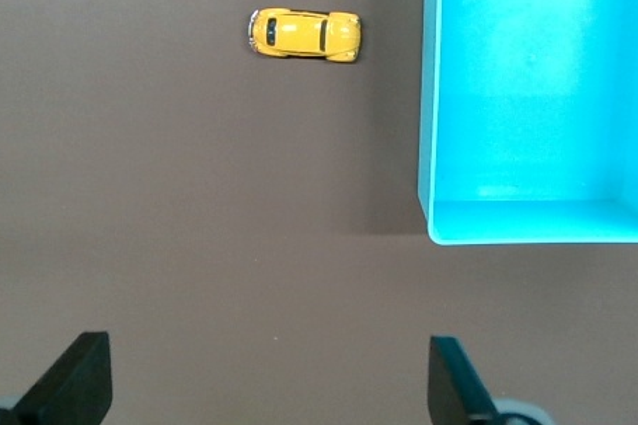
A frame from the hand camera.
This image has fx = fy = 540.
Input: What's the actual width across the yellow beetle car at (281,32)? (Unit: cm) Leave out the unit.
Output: 4.5
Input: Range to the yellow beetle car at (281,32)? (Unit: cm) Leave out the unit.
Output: 55.0
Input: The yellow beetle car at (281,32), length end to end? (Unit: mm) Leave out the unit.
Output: 115
